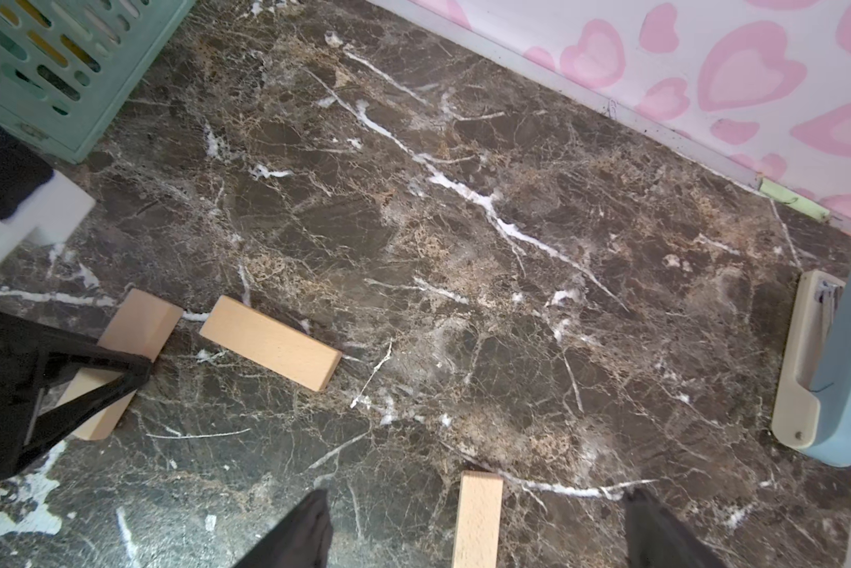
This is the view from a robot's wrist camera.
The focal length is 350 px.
The actual length of the block at pixel (237, 327) is close to 92 millimeters.
The camera is separated from the plank at pixel (141, 327) by 231 millimeters.
The block at pixel (237, 327) has a depth from the camera of 241 millimeters.
